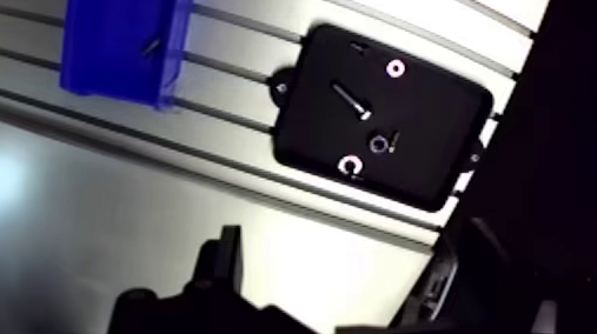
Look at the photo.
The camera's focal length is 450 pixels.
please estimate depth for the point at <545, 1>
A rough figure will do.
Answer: 41 centimetres
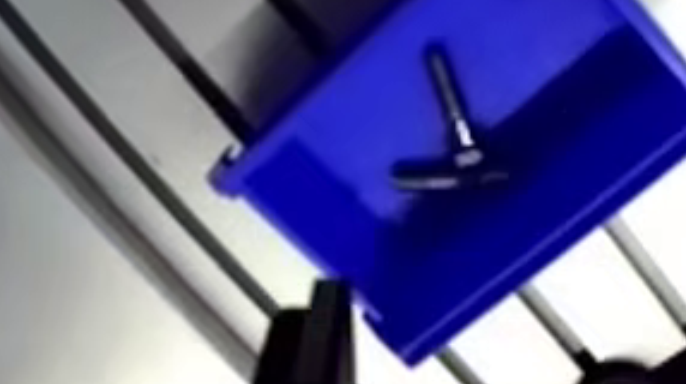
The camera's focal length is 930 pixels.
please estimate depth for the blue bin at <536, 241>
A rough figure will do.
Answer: 32 centimetres
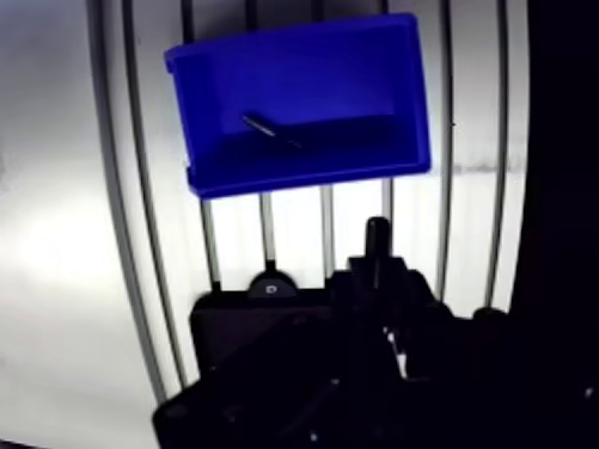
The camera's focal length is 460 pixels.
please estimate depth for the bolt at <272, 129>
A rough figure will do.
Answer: 34 centimetres
